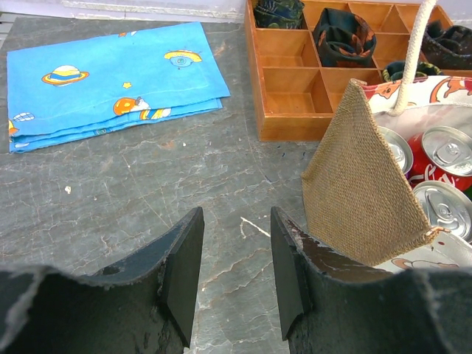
The red cola can @ 441,150: nearer than 20 inches to the end effector's fingertips? (Y/N)
Answer:
Y
The bag @ 363,209 — how far ahead of the fingertips along the approach axis?
Answer:
1.7 inches
Is the bag @ 363,209 leftwards compared to the claw? (Y/N)
Answer:
N
